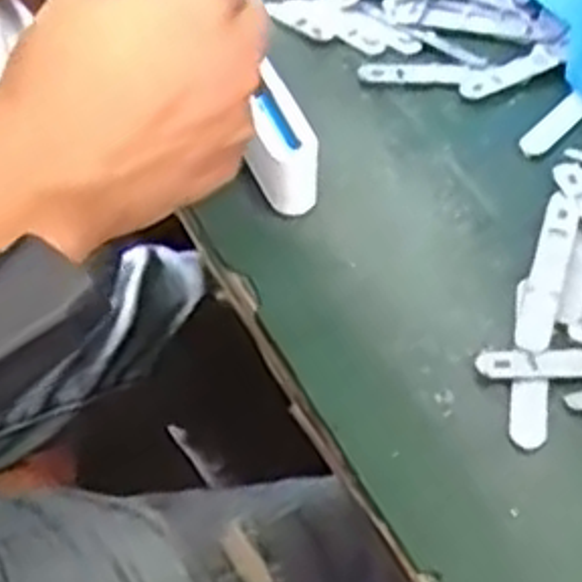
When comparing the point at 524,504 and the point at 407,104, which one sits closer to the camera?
the point at 524,504

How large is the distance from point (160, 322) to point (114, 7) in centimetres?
46.0

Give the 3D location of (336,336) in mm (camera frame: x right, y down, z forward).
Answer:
(20, 20, 493)

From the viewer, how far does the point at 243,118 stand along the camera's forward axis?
41.3 centimetres

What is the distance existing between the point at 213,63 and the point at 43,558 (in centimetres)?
33.3

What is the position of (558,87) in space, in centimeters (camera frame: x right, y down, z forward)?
(14.9, -11.3, 62.1)

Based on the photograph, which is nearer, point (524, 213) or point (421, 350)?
point (421, 350)

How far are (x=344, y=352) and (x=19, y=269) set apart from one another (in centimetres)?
18.4

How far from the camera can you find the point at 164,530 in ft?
2.147

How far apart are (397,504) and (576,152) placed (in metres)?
0.236

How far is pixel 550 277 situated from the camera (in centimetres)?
51.0

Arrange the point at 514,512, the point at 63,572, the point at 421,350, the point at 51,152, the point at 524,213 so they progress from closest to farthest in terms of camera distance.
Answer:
the point at 51,152, the point at 514,512, the point at 421,350, the point at 524,213, the point at 63,572

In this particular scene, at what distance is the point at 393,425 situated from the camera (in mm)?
461

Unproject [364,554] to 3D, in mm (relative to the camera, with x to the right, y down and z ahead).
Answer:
(45, 160, 689)

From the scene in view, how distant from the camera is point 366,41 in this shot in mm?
655

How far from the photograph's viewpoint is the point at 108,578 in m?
0.605

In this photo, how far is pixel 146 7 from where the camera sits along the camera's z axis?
396 millimetres

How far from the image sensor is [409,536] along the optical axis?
1.393ft

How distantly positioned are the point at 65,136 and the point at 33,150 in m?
0.012

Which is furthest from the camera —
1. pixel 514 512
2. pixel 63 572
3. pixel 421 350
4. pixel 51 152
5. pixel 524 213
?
pixel 63 572

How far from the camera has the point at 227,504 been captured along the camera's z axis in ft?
2.306

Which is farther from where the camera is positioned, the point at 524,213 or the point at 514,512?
the point at 524,213

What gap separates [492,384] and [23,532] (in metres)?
0.296
